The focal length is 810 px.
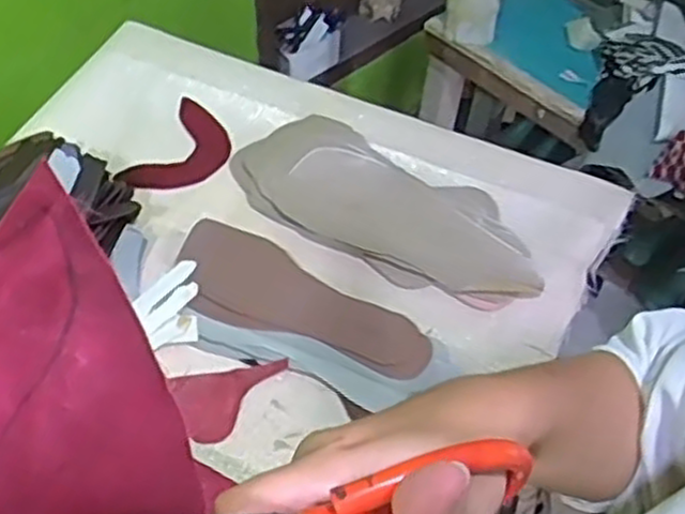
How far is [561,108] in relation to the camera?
1.099m

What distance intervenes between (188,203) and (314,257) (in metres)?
0.144

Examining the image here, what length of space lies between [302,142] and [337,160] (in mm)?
44

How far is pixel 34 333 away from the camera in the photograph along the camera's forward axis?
0.719 ft

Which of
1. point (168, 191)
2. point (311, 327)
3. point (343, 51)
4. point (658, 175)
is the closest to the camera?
point (311, 327)

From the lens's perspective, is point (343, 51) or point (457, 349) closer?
point (457, 349)

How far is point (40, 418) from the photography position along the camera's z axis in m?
0.218

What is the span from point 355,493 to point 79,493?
0.289 feet

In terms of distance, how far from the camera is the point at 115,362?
23.7 centimetres

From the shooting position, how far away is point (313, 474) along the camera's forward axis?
0.914 ft

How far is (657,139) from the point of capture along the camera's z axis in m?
1.002

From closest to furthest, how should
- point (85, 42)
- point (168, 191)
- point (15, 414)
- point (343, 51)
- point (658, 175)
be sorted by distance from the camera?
point (15, 414) < point (168, 191) < point (658, 175) < point (85, 42) < point (343, 51)

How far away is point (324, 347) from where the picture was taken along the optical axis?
70.4 centimetres

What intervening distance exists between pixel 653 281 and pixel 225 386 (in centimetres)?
89.9

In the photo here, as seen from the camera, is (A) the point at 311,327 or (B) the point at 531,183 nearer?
(A) the point at 311,327

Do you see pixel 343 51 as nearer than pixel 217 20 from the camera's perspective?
No

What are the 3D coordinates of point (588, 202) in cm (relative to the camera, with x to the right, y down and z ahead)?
(24.6, -5.4, 81.9)

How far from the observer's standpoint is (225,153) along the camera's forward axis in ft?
2.822

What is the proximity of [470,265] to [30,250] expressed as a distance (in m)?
0.574

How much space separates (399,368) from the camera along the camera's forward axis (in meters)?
0.695

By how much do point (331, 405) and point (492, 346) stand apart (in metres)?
0.159

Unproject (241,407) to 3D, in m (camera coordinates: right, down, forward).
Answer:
(-0.087, 0.129, 0.684)

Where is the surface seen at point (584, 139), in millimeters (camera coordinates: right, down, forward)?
(311, -150, 1048)
